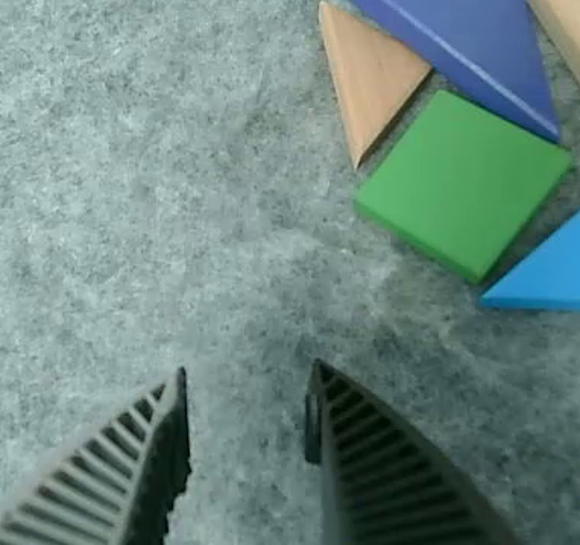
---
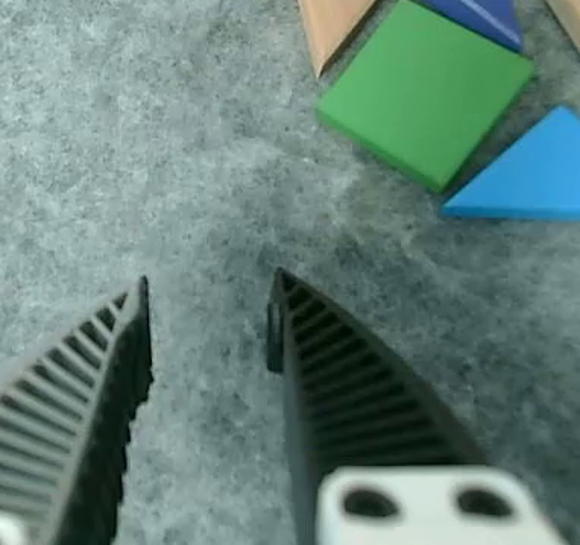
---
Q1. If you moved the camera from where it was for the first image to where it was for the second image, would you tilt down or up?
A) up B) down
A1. B)

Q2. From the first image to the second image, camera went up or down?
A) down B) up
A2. A)

